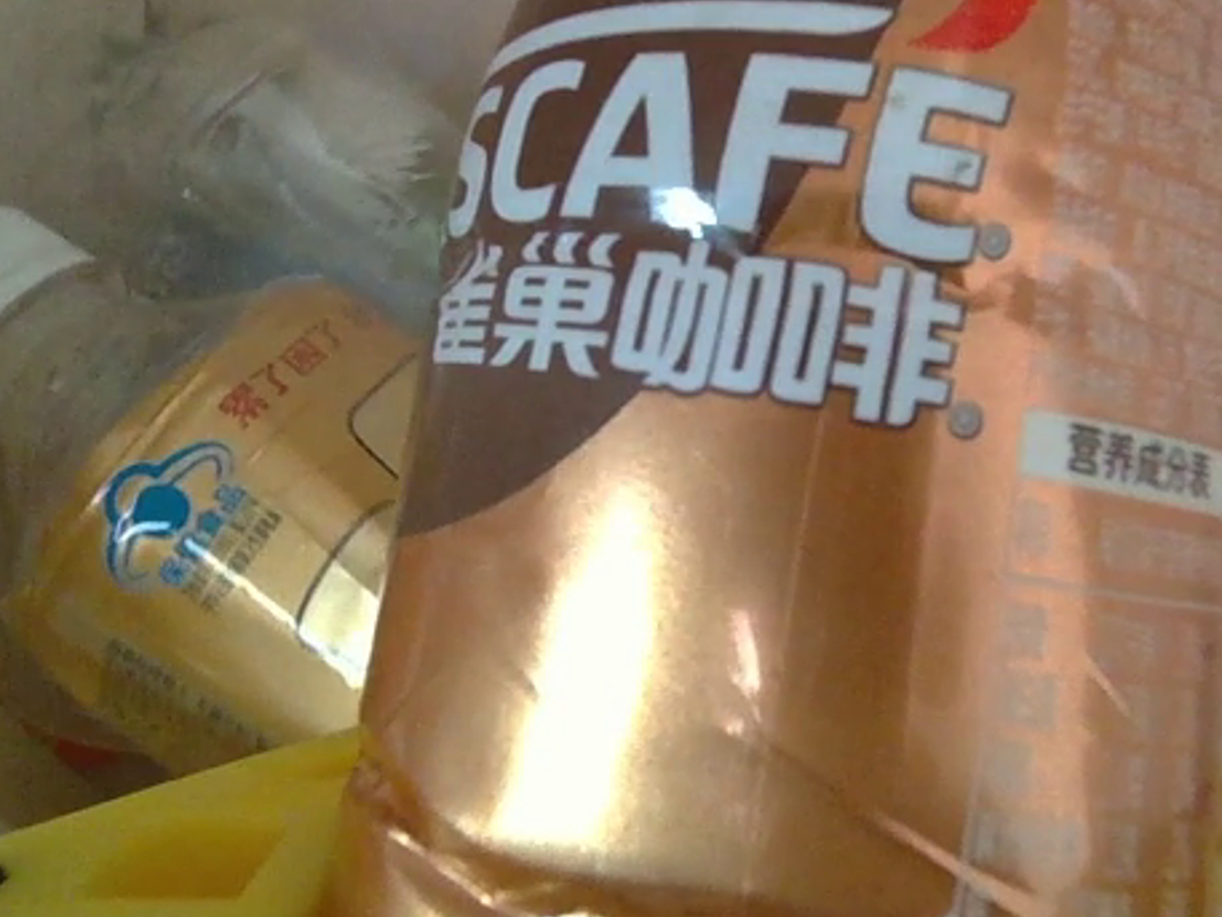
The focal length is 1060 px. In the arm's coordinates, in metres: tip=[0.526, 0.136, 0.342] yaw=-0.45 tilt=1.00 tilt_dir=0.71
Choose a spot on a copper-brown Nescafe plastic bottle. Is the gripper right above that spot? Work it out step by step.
Copper-brown Nescafe plastic bottle: at (819, 380)
Going straight down, the gripper lands at: (738, 744)
Gap right in the picture ≈ -0.020 m (as if seen from straight overhead; perspective puts the point's pixel right of the landing spot)
Gap up in the picture ≈ 0.015 m
Picture right, in the arm's axes = (cos(yaw), sin(yaw)) = (cos(-0.45), sin(-0.45)) = (0.900, -0.435)
Picture up, in the arm's axes = (-sin(yaw), cos(yaw)) = (0.435, 0.900)
Move = gap right × picture right + gap up × picture up = -0.020 × (0.900, -0.435) + 0.015 × (0.435, 0.900) = (-0.011, 0.022) m
Goal = tip + move = (0.526, 0.136) + (-0.011, 0.022) = (0.515, 0.158) m
Distance to move = √((-0.011)² + 0.022²) = 0.025 m
Lined up (within 0.02 m)? 0.025 ≥ 0.02, so no
